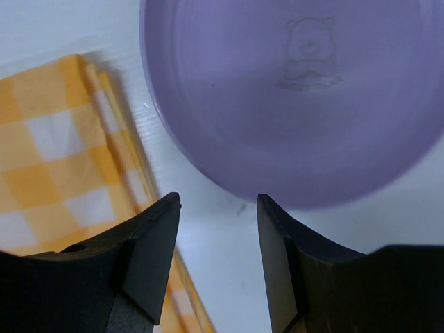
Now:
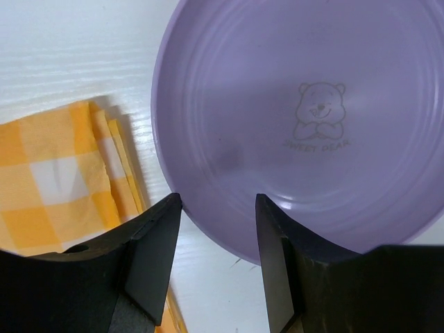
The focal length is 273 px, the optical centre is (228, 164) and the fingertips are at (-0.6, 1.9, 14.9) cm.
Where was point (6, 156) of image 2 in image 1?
[1, 114]
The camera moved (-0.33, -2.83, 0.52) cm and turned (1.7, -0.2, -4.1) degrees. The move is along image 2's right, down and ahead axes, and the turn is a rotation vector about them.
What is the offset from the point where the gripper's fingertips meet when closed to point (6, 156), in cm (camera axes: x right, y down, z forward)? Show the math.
Same point in image 1: (1, 114)
Lens distortion: small
With the camera's turn undone = (1, 114) rotated by (-1.7, 0.2, 4.1) degrees = (8, 107)
Parallax in y = 107 - 156 = -49 px
Pixels from centre = 107 - 164 = -57 px
Depth = (focal length * move down - pixels from centre * move ahead) / parallax = (273 * (-2.83) - (-57) * 0.52) / (-49) = (-772.59 - (-29.64)) / (-49) = -742.95 / (-49) = 15.2 cm
Right of the camera = (x - centre x) * depth / focal length = (6 - 228) * 15.2 / 273 = -12.4 cm
Down from the camera = (y - centre y) * depth / focal length = (156 - 164) * 15.2 / 273 = -0.4 cm
Offset = (right, down, depth) - fingertips = (-12.4, -0.4, 15.2) - (-0.6, 1.9, 14.9) = (-11.8, -2.3, 0.3) cm
Would closing now pinch that exact spot? no
